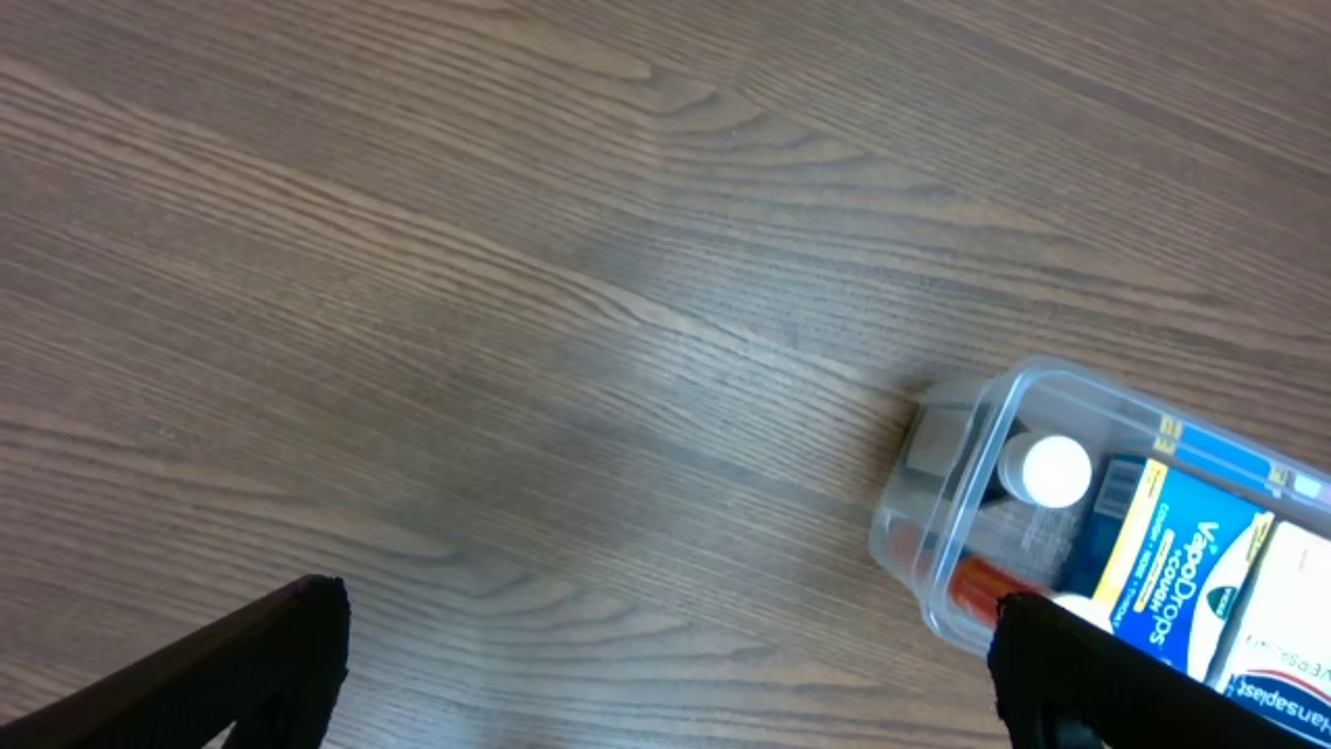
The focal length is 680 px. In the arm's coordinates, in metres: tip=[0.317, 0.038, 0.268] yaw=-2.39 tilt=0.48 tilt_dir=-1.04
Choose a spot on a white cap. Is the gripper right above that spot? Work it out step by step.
White cap: pixel (1042, 458)
Where the gripper would land: (608, 441)
Offset right in the picture ≈ 0.173 m
Offset up in the picture ≈ 0.003 m
Picture right, in the arm's axes = (cos(yaw), sin(yaw)) = (cos(-2.39), sin(-2.39)) = (-0.731, -0.683)
Picture up, in the arm's axes = (-sin(yaw), cos(yaw)) = (0.683, -0.731)
Move = offset right · picture right + offset up · picture up = 0.173 · (-0.731, -0.683) + 0.003 · (0.683, -0.731) = (-0.124, -0.120) m
New position = tip + move = (0.317, 0.038) + (-0.124, -0.120) = (0.193, -0.082) m
Distance to move = √((-0.124)² + (-0.120)²) = 0.173 m
Lined up (within 0.02 m)? 0.173 ≥ 0.02, so no
